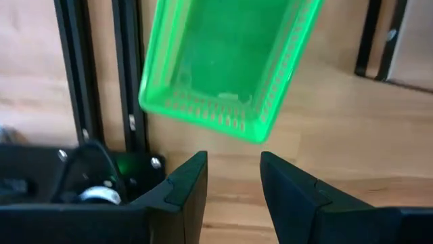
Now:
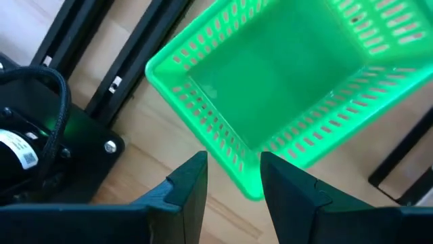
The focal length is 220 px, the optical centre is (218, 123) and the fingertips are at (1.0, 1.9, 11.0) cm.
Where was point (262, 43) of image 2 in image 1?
[207, 29]
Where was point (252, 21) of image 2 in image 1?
[189, 18]
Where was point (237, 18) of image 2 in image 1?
[177, 25]
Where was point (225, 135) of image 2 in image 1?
[221, 111]
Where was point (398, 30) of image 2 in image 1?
out of view
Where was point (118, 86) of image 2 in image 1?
[134, 121]
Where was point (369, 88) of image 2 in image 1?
[300, 11]
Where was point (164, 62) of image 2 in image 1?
[149, 89]
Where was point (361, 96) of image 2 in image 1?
[297, 21]
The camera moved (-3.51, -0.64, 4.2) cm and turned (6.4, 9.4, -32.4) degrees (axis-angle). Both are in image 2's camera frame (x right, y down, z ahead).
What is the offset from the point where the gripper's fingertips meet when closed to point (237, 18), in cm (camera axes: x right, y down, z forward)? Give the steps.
Same point in image 1: (177, 25)
Lens distortion: small
Corrected for the turn = (177, 25) rotated by (-6.4, -9.4, 32.4) degrees = (195, 34)
Parallax in x = 195 - 237 = -42 px
Pixels from centre = 195 - 218 = -23 px
Depth = (focal length · move right - pixels from centre · move ahead) / parallax = (220 · (-3.51) - (-23) · 4.2) / (-42) = (-772.2 - (-96.6)) / (-42) = -675.6 / (-42) = 16.1 cm
Right of the camera = (x - centre x) · depth / focal length = (237 - 218) · 16.1 / 220 = 1.4 cm
Down from the camera = (y - centre y) · depth / focal length = (18 - 123) · 16.1 / 220 = -7.7 cm
Offset = (right, down, depth) - fingertips = (1.4, -7.7, 16.1) - (1.0, 1.9, 11.0) = (0.4, -9.6, 5.1) cm
Between the fingers? no
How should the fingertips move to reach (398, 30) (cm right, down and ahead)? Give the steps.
Same point in image 1: out of view, so can't triangulate
Depth by eye ≈ 14.6 cm
Right of the camera ≈ 12.1 cm
Down from the camera ≈ -6.3 cm
Offset = (right, down, depth) - fingertips = (12.1, -6.3, 14.6) - (1.0, 1.9, 11.0) = (11.1, -8.2, 3.6) cm
Between the fingers? no
